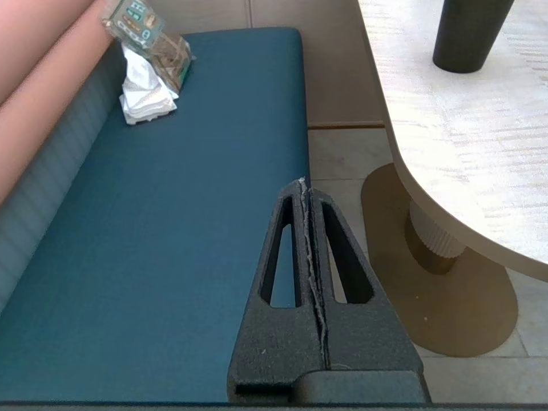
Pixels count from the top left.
the cup at (467,35) camera depth:
17.0 inches
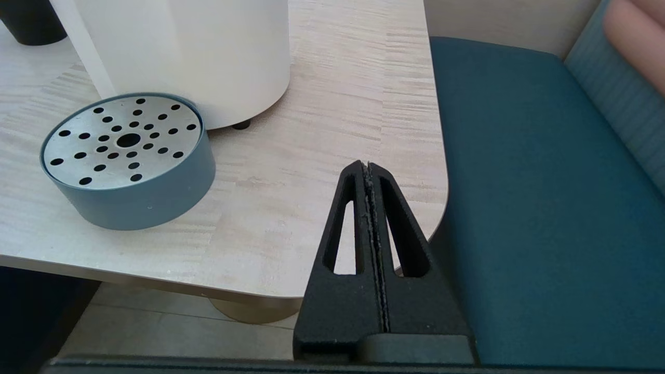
the drip tray at (127,160) camera depth:
10.3 inches
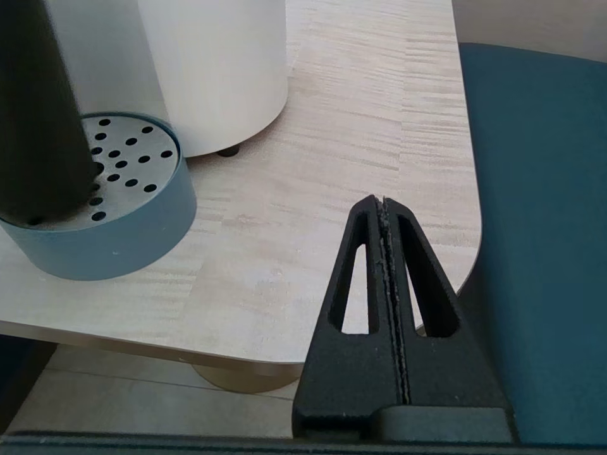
the point at (43,307) camera depth:
10.5 inches
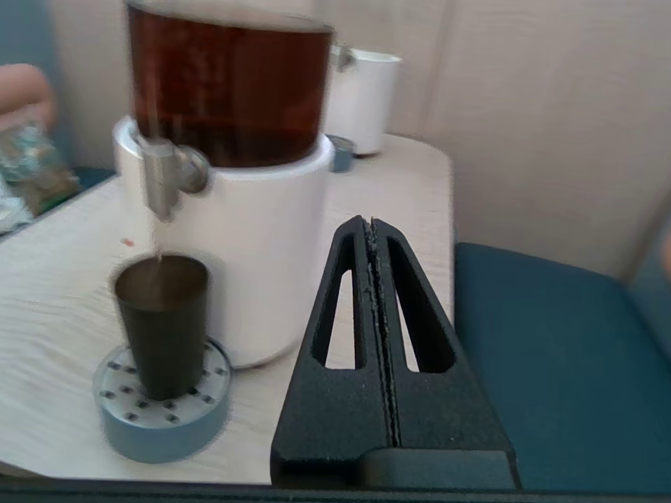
the perforated round drip tray at (163,411) camera depth:
15.3 inches
